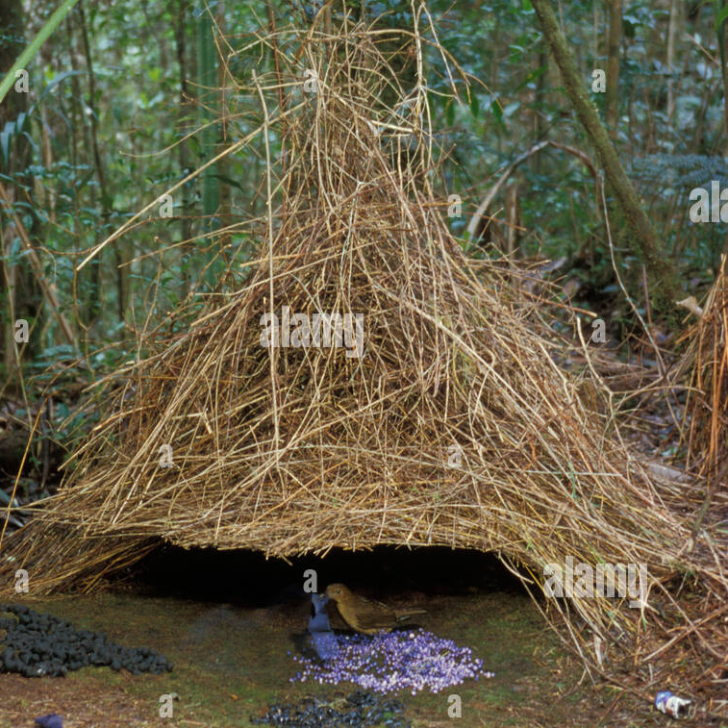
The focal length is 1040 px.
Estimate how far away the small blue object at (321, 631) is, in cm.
244.6
